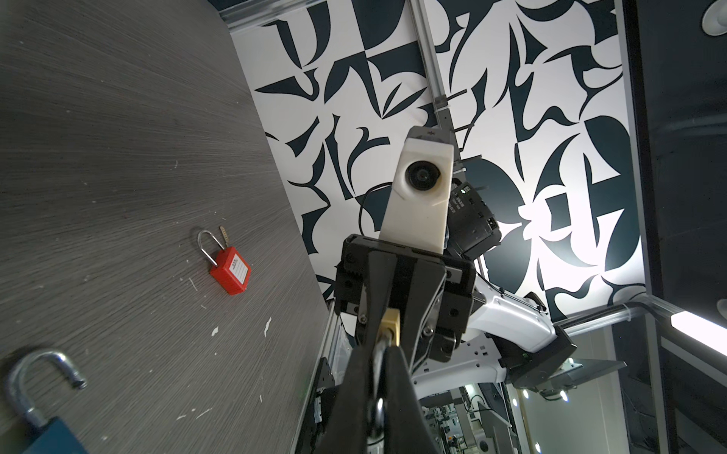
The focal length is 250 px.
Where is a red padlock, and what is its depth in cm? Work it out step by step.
Location: (231, 268)
Edge pixels: (198, 235), (246, 286)
Apparent span = √((246 - 198)² + (286 - 235)²) = 70 px
Real span ≈ 8.5 cm
Distance from the camera = focal length · real span / apparent span = 250 · 8.5 / 70 = 30.4 cm
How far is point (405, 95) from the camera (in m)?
0.670
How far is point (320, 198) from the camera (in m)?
0.713
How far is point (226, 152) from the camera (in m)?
0.424
